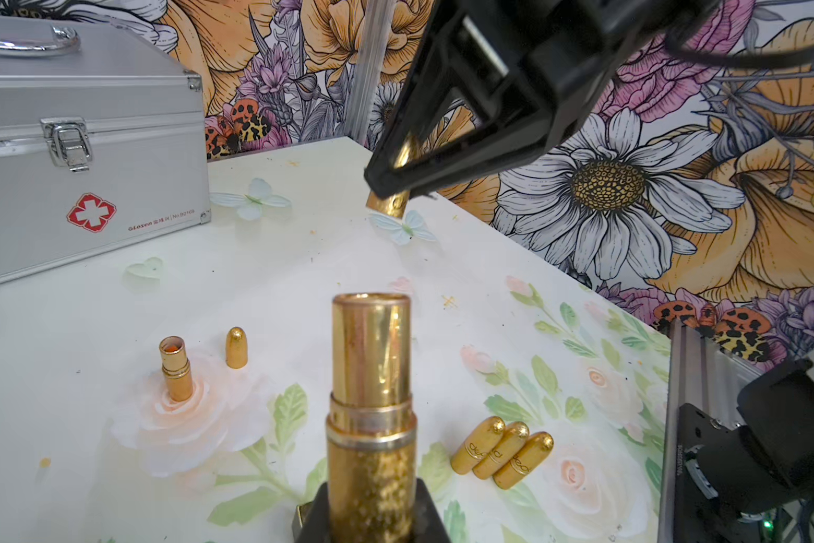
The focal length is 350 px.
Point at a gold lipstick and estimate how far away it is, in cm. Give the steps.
Location: (369, 421)
Endpoints: (327, 451), (415, 451)
Span in the image = 415 - 327 = 88 px
Real span ≈ 1.7 cm
Depth = focal length * real span / span in the image = 350 * 1.7 / 88 = 6.8 cm
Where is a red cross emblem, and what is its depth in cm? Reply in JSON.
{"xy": [91, 214], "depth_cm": 35.1}
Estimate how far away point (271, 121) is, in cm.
67.1
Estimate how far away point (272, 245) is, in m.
0.468
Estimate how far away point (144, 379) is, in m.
0.302
